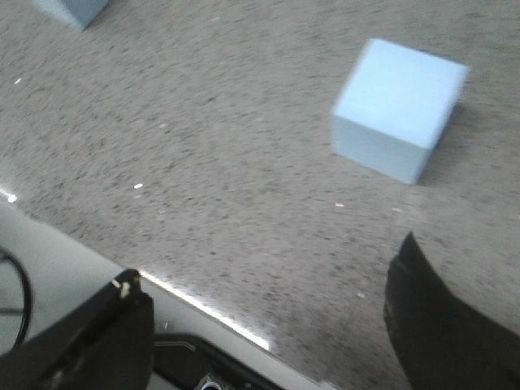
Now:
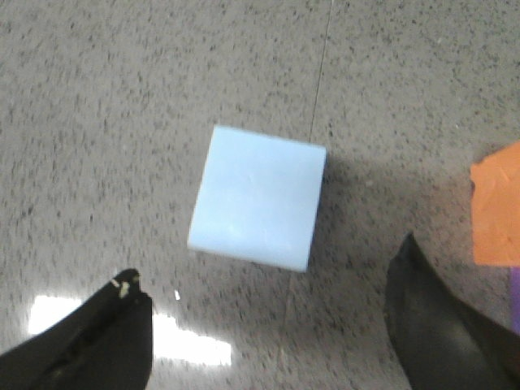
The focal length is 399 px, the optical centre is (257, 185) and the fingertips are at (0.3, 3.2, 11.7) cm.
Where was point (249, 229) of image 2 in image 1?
[386, 112]
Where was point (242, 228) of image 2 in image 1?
[380, 110]
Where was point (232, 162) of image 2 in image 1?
[383, 66]
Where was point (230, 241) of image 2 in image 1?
[368, 118]
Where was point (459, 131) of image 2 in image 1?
out of view
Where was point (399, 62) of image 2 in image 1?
out of view
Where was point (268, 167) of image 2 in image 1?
[413, 73]
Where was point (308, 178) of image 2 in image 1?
[444, 85]
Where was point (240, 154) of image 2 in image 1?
[391, 61]
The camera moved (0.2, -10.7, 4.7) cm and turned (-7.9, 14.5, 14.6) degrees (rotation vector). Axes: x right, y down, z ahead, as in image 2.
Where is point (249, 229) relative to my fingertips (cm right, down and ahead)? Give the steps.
In image 1: (386, 112)
Lens distortion: small
Without the rotation = (386, 112) rotated by (7.9, -14.5, -14.6) degrees = (255, 40)
Shift in y = 40 - 229 = -189 px
Pixels from centre = 40 - 185 = -145 px
Depth = (focal length * move down - pixels from centre * move ahead) / shift = (399 * (-10.7) - (-145) * 4.7) / (-189) = (-4269.3 - (-681.5)) / (-189) = -3587.8 / (-189) = 19.0 cm
Right of the camera = (x - centre x) * depth / focal length = (249 - 257) * 19.0 / 399 = -0.4 cm
Down from the camera = (y - centre y) * depth / focal length = (229 - 185) * 19.0 / 399 = 2.1 cm
From the fingertips = (right, down, depth) - fingertips = (-0.4, 2.1, 19.0) - (0.3, 3.2, 11.7) = (-0.7, -1.1, 7.3) cm
Between the fingers? no
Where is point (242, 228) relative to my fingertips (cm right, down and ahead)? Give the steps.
In image 1: (380, 110)
Lens distortion: small
Without the rotation = (380, 110) rotated by (7.9, -14.5, -14.6) degrees = (249, 39)
Shift in y = 39 - 228 = -189 px
Pixels from centre = 39 - 185 = -146 px
Depth = (focal length * move down - pixels from centre * move ahead) / shift = (399 * (-10.7) - (-146) * 4.7) / (-189) = (-4269.3 - (-686.2)) / (-189) = -3583.1 / (-189) = 19.0 cm
Right of the camera = (x - centre x) * depth / focal length = (242 - 257) * 19.0 / 399 = -0.7 cm
Down from the camera = (y - centre y) * depth / focal length = (228 - 185) * 19.0 / 399 = 2.0 cm
From the fingertips = (right, down, depth) - fingertips = (-0.7, 2.0, 19.0) - (0.3, 3.2, 11.7) = (-1.0, -1.2, 7.3) cm
Between the fingers? no
